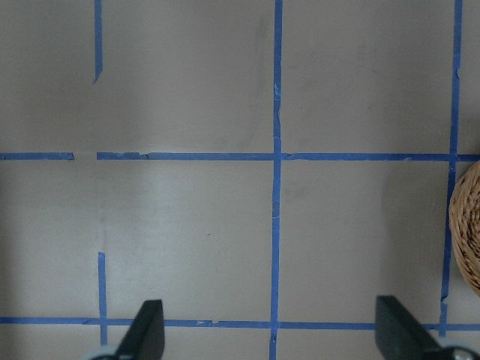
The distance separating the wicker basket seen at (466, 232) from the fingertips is 35.0 centimetres.
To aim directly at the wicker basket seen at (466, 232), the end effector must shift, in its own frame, down.
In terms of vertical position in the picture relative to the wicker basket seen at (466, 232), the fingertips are further down.
